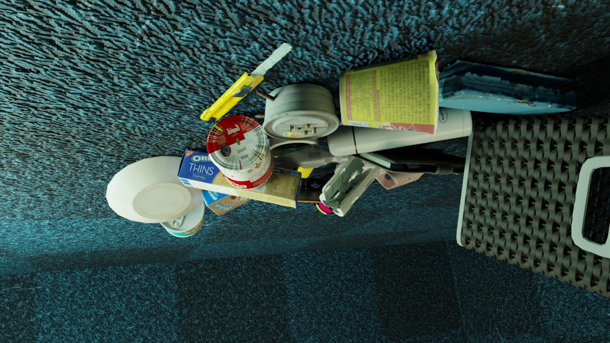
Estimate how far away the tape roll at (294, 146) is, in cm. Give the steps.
Endpoints: (269, 146), (318, 147)
Real span ≈ 8.5 cm
Span in the image = √((318 − 269)² + (147 − 146)²) = 49 px
Focal length ≈ 440 px
Distance = focal length × real span / span in the image = 440 × 8.5 / 49 = 76.3 cm
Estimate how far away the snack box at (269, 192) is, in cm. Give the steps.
Endpoints: (179, 165), (299, 191)
Real span ≈ 21.3 cm
Span in the image = √((299 − 179)² + (191 − 165)²) = 123 px
Distance = focal length × real span / span in the image = 440 × 21.3 / 123 = 76.2 cm
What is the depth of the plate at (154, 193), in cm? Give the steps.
Endpoints: (106, 191), (201, 191)
Real span ≈ 18.0 cm
Span in the image = 201 − 106 = 95 px
Distance = focal length × real span / span in the image = 440 × 18.0 / 95 = 83.4 cm
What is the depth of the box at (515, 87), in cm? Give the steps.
Endpoints: (439, 82), (576, 100)
Real span ≈ 19.7 cm
Span in the image = √((576 − 439)² + (100 − 82)²) = 138 px
Distance = focal length × real span / span in the image = 440 × 19.7 / 138 = 62.8 cm
